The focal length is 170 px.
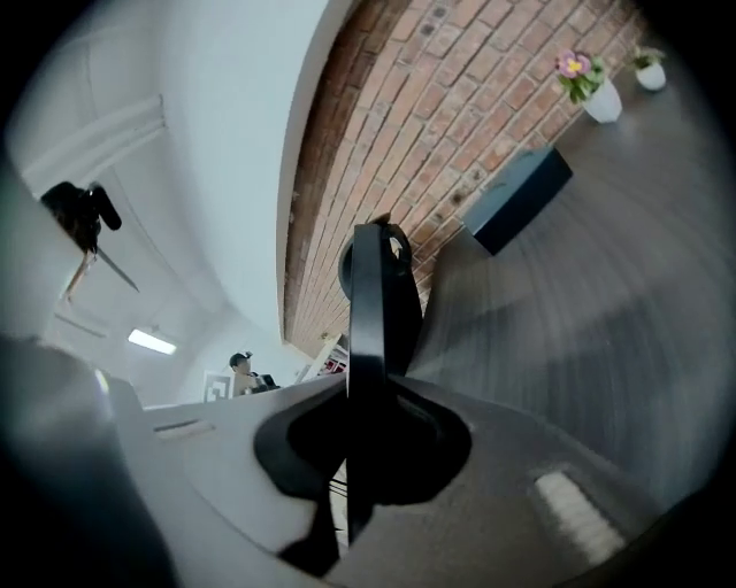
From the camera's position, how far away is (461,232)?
0.537m

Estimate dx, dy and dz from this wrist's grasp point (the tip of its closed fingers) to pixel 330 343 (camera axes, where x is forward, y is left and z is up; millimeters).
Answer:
(1613, 377, -519)

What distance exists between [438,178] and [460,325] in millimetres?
449

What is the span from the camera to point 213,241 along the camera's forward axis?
125.8 cm

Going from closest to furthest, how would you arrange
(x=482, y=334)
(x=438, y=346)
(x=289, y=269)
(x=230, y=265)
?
(x=482, y=334)
(x=438, y=346)
(x=289, y=269)
(x=230, y=265)

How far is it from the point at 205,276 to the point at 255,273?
1.766 meters

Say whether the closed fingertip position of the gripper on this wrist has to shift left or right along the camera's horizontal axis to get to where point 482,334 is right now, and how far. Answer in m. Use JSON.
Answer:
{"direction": "right", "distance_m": 0.181}

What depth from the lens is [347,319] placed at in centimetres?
140.8

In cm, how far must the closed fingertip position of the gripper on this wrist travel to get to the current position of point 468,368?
19.8

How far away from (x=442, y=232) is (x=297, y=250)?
33.32 inches

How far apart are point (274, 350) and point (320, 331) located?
204.6 centimetres

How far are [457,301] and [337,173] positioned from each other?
609 millimetres

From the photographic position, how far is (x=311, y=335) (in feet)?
7.400

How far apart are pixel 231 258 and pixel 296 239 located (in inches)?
34.08

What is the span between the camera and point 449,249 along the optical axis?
55.6 centimetres

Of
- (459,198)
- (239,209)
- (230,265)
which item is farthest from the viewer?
(230,265)

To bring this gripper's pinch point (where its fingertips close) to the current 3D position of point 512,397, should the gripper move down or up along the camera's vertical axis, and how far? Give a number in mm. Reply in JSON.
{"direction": "down", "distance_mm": 64}

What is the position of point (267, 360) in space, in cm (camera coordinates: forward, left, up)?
(312.7, 205.5, -147.0)

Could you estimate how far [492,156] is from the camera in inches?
13.93

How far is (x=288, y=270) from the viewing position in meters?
1.268

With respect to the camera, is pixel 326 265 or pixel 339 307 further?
pixel 339 307

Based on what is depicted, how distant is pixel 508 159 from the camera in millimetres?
336

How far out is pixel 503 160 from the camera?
13.61 inches

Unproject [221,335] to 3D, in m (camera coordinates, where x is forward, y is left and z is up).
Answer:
(2.831, 2.943, -0.960)

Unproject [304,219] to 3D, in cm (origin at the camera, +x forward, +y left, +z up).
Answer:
(83.2, 32.7, 35.1)

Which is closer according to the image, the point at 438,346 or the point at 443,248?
the point at 438,346

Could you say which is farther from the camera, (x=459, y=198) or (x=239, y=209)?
(x=239, y=209)
